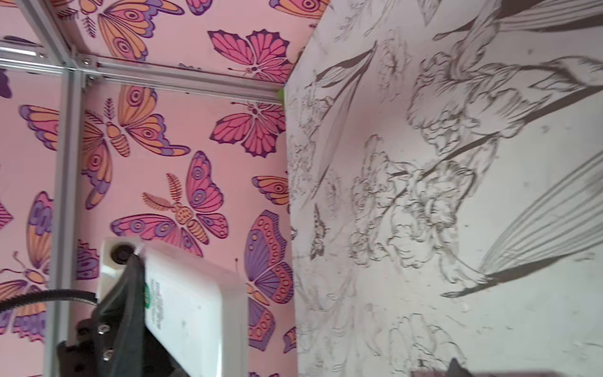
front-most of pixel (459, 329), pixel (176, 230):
pixel (459, 329)
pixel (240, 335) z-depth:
136 mm
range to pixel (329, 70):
461 mm
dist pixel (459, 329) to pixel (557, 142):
137 mm
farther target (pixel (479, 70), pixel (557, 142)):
pixel (479, 70)
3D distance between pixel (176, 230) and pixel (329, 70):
400 mm
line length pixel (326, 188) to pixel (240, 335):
341 mm
